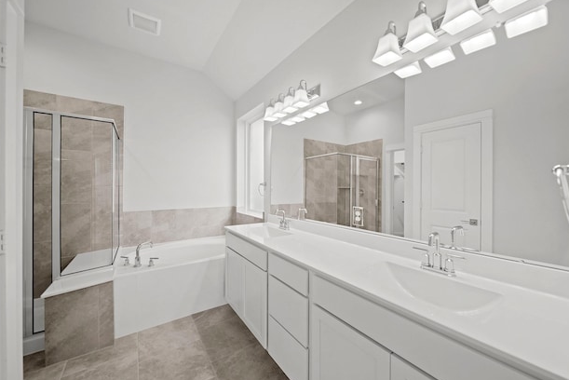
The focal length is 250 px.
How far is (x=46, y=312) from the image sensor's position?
1.75 metres

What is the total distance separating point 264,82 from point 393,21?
5.41 ft

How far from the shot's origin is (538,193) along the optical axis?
92cm

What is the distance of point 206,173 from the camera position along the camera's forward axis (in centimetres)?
336

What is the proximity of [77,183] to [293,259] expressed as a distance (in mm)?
2242

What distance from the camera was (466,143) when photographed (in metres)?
1.11

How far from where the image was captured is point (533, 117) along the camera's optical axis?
921 mm

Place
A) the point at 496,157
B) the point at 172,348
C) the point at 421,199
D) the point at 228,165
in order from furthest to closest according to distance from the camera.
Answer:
the point at 228,165
the point at 172,348
the point at 421,199
the point at 496,157

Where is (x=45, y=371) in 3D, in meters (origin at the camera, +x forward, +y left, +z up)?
(1.68, 1.64, -1.24)

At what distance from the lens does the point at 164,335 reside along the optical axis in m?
2.09

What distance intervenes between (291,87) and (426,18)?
4.34 feet

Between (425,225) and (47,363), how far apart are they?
2.64m

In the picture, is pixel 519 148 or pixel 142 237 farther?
pixel 142 237

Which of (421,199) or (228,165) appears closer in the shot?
(421,199)

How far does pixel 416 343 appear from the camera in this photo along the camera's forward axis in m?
0.77

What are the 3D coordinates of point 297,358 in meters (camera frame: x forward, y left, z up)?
(1.34, -0.07, -0.91)

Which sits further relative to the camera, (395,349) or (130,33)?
(130,33)

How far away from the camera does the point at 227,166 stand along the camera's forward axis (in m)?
3.53

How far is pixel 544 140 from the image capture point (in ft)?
2.97

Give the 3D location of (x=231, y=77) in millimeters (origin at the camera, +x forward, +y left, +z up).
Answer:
(3111, 675, 1425)

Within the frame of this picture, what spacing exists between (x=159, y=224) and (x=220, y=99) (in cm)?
187

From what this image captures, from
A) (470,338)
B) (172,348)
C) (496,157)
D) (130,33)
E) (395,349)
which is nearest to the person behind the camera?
(470,338)

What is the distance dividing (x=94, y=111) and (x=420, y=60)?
306cm
